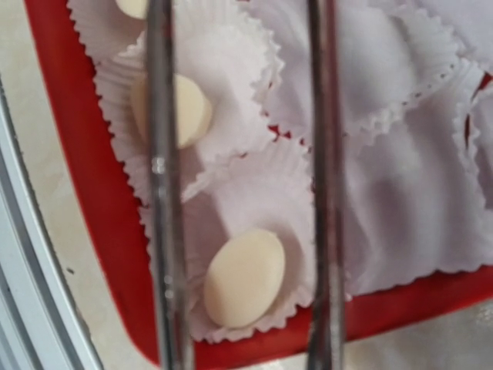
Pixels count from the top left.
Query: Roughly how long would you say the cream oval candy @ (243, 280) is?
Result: 40 mm
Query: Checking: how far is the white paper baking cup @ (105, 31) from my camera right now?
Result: 153 mm
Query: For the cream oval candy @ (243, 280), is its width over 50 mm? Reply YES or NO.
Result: NO
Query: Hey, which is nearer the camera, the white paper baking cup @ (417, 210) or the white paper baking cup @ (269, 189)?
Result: the white paper baking cup @ (417, 210)
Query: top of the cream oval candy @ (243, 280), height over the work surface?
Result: 25 mm
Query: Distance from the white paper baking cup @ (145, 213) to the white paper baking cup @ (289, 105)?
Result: 67 mm
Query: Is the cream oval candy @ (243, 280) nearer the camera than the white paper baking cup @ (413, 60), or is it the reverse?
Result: the white paper baking cup
